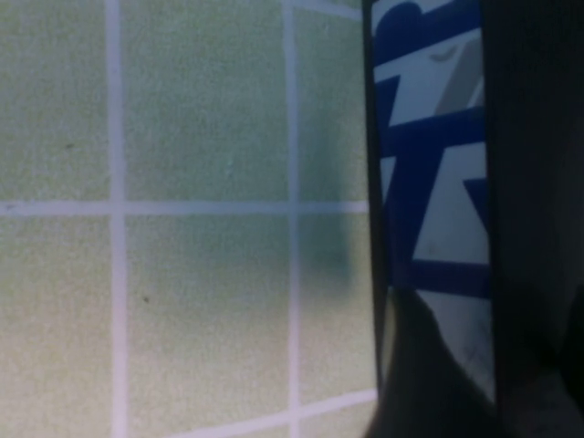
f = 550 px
(1) When you look at this photo, can you tell me which of the two, the spot at pixel [165, 238] or the spot at pixel [378, 104], is positioned farther away from the camera that took it? Reply in plain English.
Solution: The spot at pixel [378, 104] is deeper.
(2) Find the depth of the spot at pixel [578, 218]. Reply in plain English.
Solution: It's 12.5 centimeters away.
(3) What's the 3D distance the spot at pixel [165, 238] to the spot at pixel [378, 104]? Reply in plain English.
Solution: Approximately 6.2 centimeters.
(4) What is the distance between the camera and the spot at pixel [369, 52]? Reply in plain English.
Solution: The camera is 14.0 centimeters from the spot at pixel [369, 52].
(5) Find the distance between the spot at pixel [161, 183] and the camera. Reply in plain English.
Solution: That's 11.3 centimeters.
(6) 7.6 centimeters — is the spot at pixel [430, 140] closer than that to the camera? True or false?
Solution: False
(7) In three-dimensional space, how far apart are the spot at pixel [369, 52] and the spot at pixel [430, 140]? Reply in plain English.
Solution: Around 3.2 centimeters.
